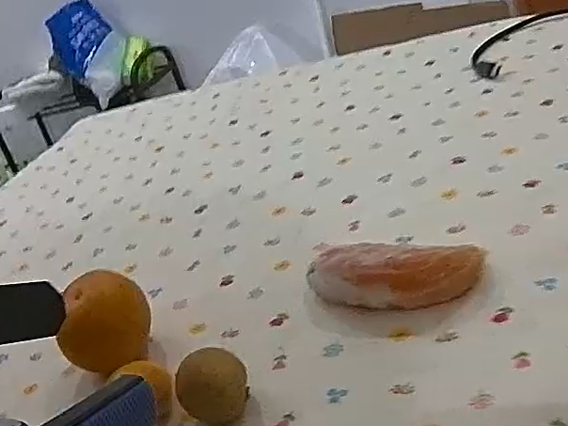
After a 90-degree clockwise rotation of the image, is the brownish round fruit located at <213, 376> positioned below or above the peeled citrus segment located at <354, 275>?

above

If the photo is cropped starting at the lower edge, would the brownish round fruit located at <213, 376> be removed before the peeled citrus segment?

yes

If the image were rotated 180 degrees in its own plane, which side of the peeled citrus segment would the small orange fruit located at <108, 317> be on, right or left?

right

If you stuck a marker halfway between the small orange fruit located at <108, 317> and the brownish round fruit located at <213, 376>, which side of the marker would the brownish round fruit located at <213, 376> be on, left or right?

right

